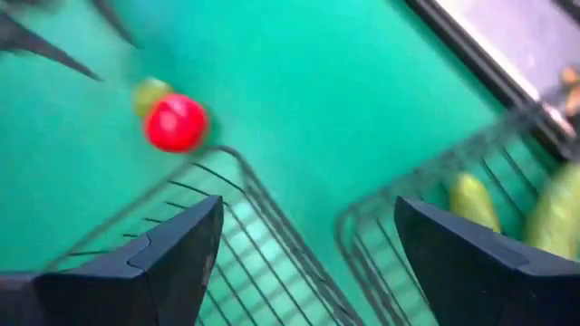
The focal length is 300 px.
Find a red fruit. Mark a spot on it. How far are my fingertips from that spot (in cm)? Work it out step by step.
Where the fingertips would meet: pixel (317, 214), depth: about 10.9 cm
Red fruit: pixel (176, 122), depth: about 32.1 cm
Ahead = object depth - fingertip depth = 32.1 - 10.9 = 21.2 cm
Right of the fingertips: about -13.4 cm
Down from the fingertips: about -6.3 cm
Total distance = sqrt(ahead^2 + right^2 + down^2) = sqrt(21.2^2 + (-13.4)^2 + (-6.3)^2) = 25.9 cm
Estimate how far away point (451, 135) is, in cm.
35.3
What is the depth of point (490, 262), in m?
0.064
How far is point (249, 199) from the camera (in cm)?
36.1
